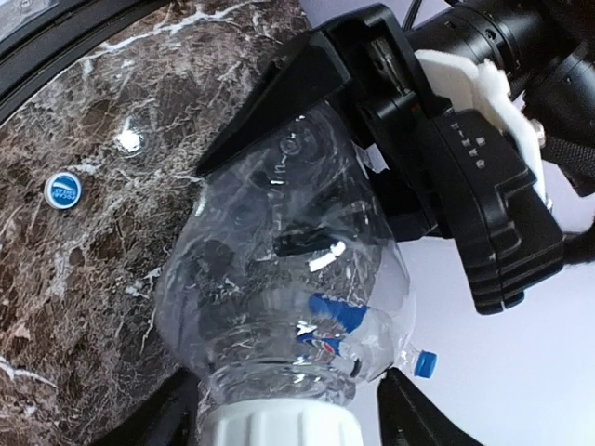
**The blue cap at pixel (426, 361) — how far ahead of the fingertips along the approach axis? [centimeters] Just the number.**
14.7

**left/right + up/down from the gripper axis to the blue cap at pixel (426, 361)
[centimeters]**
14.9 right, 17.9 down

